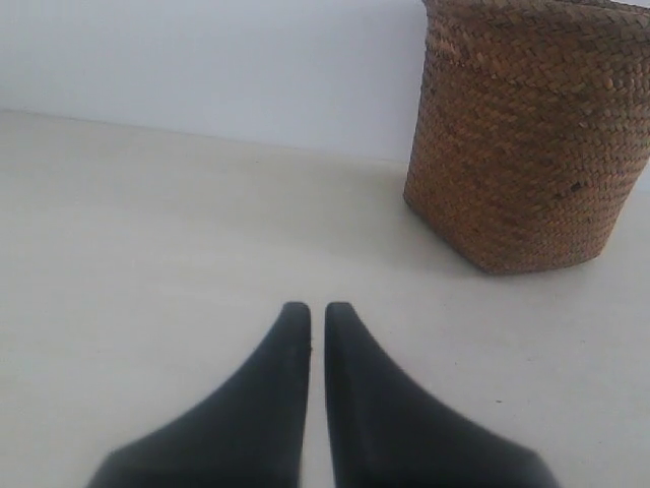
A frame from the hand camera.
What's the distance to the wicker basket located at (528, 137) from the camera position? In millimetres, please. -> 414 mm.
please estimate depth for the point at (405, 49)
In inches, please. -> The camera is 23.5 in from the point at (405, 49).
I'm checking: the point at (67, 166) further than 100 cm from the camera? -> nope
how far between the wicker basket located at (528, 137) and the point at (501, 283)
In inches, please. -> Straight line: 5.7 in.
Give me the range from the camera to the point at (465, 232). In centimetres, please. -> 48.7 cm from the camera.
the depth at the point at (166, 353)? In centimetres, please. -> Roughly 35.3 cm.
